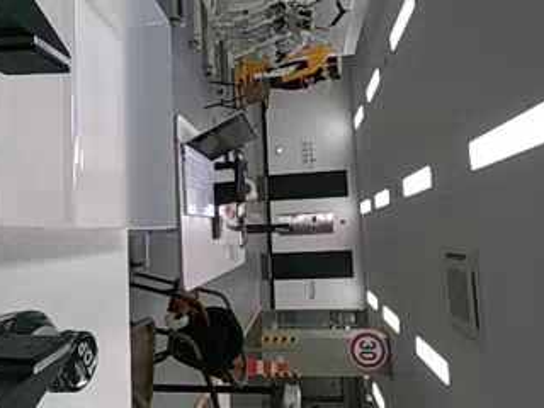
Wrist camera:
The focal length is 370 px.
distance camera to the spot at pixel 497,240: 318 cm.
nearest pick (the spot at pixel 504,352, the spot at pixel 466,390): The spot at pixel 504,352.
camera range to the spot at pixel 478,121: 340 cm.
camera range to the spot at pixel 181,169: 121 cm.
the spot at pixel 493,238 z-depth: 324 cm.
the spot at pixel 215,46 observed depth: 465 cm.
